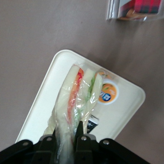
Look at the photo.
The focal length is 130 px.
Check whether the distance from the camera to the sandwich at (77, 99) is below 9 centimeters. no
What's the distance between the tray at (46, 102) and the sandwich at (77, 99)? 24.8 centimeters
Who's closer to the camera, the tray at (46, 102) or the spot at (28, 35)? the spot at (28, 35)
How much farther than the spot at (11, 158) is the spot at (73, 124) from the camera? 4.3 centimeters
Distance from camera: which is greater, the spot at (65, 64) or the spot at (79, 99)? the spot at (65, 64)
